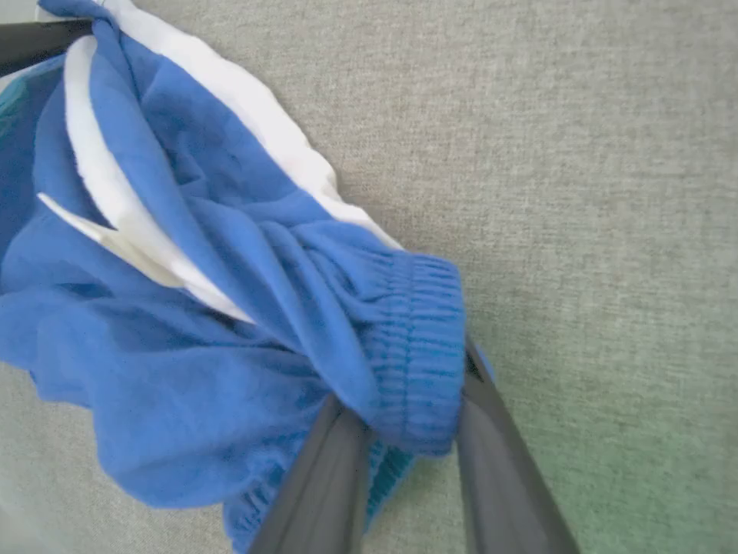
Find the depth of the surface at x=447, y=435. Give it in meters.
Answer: 0.073 m
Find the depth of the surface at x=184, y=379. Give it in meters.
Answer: 0.097 m
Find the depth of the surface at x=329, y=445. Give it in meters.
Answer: 0.067 m
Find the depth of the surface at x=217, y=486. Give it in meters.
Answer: 0.100 m
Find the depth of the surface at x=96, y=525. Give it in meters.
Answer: 0.190 m
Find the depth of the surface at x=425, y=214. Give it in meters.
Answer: 0.116 m
